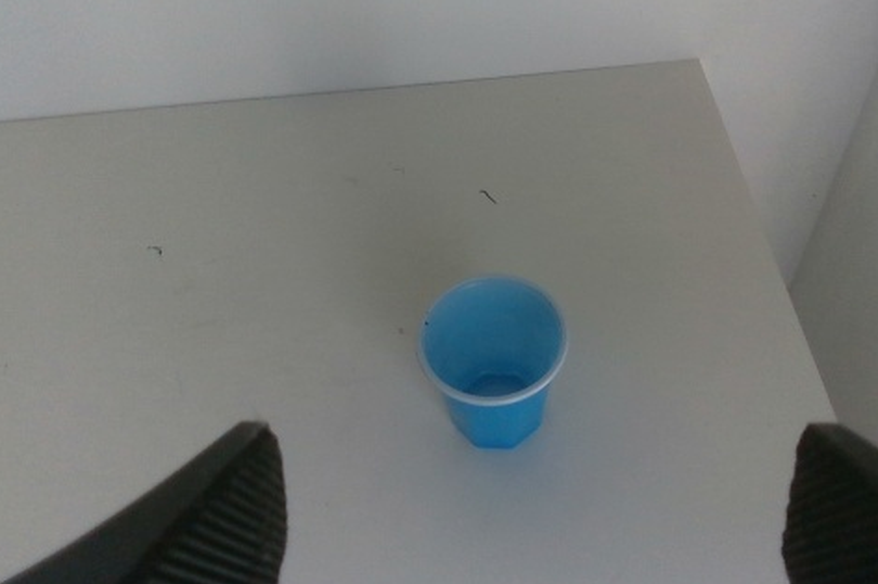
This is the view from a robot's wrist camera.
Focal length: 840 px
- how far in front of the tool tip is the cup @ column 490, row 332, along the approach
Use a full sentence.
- The remaining forward travel before the fingers are even with the cup @ column 490, row 332 is 11.9 inches.
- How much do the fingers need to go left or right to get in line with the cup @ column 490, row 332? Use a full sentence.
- The arm's lateral step to align the jaws with the cup @ column 490, row 332 is 0.4 inches left.
